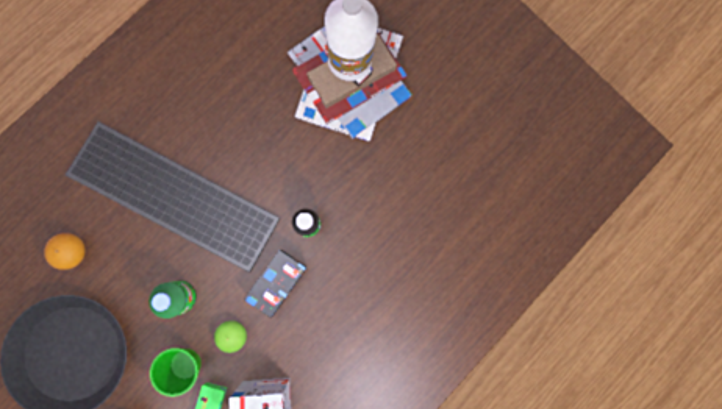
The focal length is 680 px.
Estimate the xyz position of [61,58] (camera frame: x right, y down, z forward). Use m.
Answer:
(-0.989, -0.489, 2.300)

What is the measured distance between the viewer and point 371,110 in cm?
146.4

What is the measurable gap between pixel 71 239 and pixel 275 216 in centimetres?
40.4

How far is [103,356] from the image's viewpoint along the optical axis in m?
1.436

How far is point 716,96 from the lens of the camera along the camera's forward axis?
7.708 feet

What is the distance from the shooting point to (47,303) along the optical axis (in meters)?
1.411

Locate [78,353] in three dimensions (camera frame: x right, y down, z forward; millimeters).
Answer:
(-569, 300, 1436)

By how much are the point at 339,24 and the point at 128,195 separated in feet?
2.073

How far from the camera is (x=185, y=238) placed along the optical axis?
144.8 cm

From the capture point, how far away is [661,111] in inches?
92.14

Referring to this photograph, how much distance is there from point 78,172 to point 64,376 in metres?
0.415

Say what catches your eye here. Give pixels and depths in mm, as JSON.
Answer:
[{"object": "keyboard", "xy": [172, 197], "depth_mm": 1452}, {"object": "bottle", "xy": [350, 36], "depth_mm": 1107}]

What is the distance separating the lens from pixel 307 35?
149.8cm

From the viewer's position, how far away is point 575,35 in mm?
2352
